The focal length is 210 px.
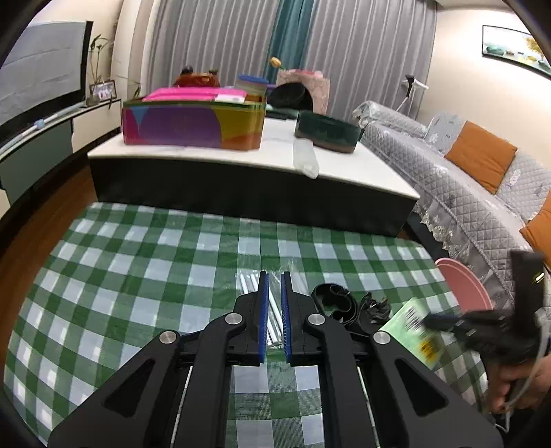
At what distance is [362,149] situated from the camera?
50.4 cm

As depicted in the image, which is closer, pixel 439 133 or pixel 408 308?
pixel 408 308

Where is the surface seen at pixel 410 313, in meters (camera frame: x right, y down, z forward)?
(0.159, 0.105, 0.197)

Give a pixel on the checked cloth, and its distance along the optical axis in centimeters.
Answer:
(114, 262), 21.7 centimeters

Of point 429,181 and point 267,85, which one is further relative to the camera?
point 429,181

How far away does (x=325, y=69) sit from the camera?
1.604m

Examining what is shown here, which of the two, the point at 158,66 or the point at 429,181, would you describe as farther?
the point at 158,66

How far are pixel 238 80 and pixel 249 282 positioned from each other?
28.48 inches

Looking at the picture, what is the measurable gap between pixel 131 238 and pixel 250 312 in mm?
263

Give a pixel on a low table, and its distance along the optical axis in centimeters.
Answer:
(241,193), 30.3 centimeters

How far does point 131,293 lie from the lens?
0.636ft

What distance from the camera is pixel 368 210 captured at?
0.328 meters

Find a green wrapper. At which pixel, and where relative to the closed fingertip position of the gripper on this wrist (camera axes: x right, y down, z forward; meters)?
(413, 327), offset (0.161, 0.085, 0.056)

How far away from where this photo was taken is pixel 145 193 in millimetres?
291

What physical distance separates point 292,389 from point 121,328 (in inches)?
7.16

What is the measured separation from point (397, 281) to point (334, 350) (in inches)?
11.29

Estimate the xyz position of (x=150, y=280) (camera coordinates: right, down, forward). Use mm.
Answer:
(-149, 67, 215)

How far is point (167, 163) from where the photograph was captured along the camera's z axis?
0.266m

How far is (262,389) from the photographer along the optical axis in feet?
0.494

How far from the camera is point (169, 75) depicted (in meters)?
1.488

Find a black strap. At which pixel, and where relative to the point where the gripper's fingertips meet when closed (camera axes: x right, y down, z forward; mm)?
(332,303), offset (67, 57, 98)
